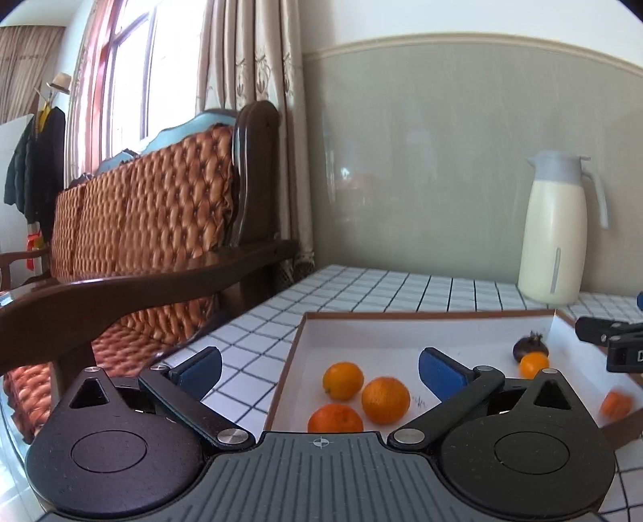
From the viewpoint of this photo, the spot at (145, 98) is 1106 mm away.
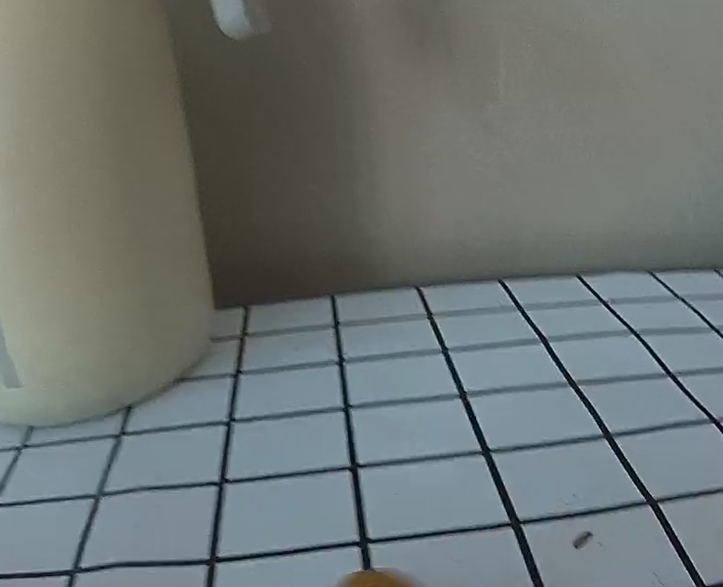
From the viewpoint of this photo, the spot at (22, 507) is 231 mm away.
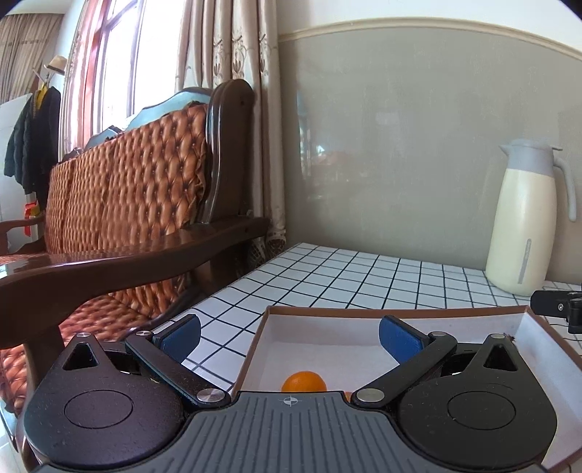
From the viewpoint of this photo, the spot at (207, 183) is 564 mm away.
